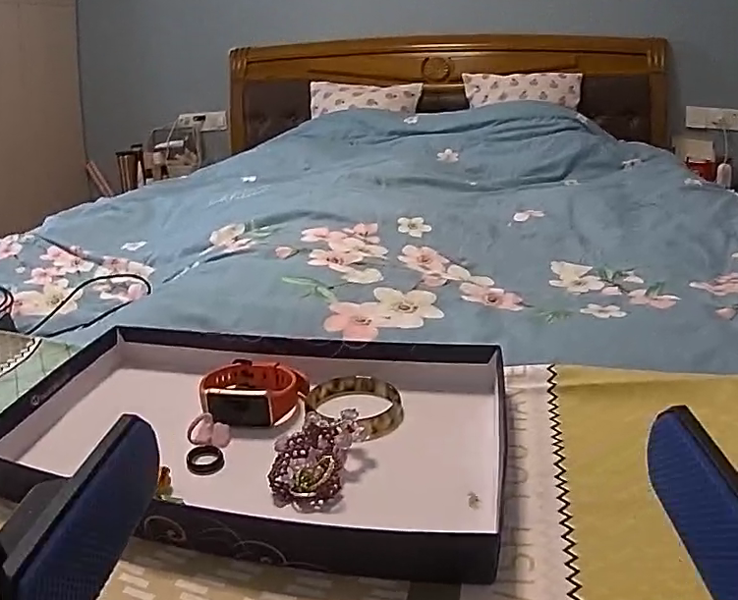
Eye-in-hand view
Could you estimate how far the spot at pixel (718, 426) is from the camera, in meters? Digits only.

0.331

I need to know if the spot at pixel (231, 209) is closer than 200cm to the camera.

yes

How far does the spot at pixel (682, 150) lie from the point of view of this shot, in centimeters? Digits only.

215.0

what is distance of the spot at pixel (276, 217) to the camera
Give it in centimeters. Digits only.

105.1

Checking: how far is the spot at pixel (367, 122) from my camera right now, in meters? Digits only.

2.086

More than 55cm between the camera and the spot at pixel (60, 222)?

yes

